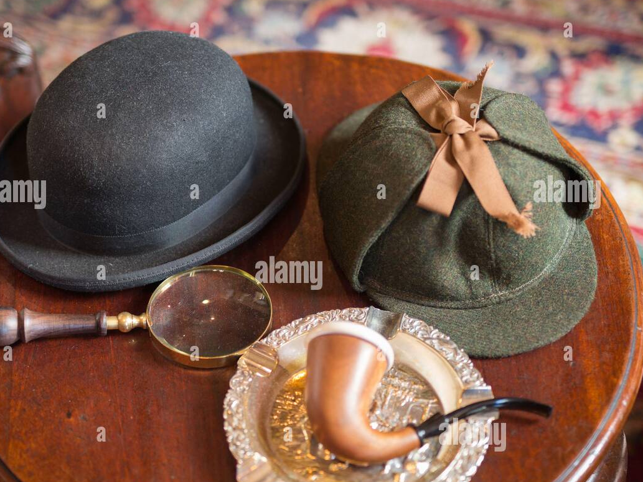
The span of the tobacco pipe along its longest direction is 17.6 centimeters.
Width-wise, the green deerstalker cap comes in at 19.6 centimeters.
